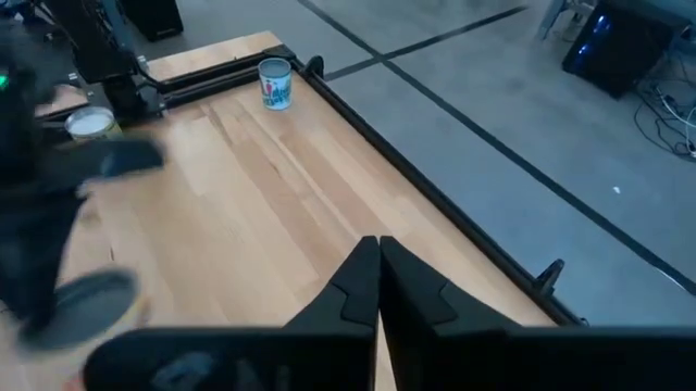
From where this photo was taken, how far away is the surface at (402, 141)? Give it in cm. about 195.5 centimetres
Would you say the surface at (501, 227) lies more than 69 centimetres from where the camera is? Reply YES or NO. YES
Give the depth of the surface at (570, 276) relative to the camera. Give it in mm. about 1519 millimetres
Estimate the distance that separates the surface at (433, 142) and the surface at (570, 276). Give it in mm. about 925 millimetres
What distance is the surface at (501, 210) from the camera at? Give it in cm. about 171.4 centimetres
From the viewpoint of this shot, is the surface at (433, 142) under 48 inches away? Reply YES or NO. NO
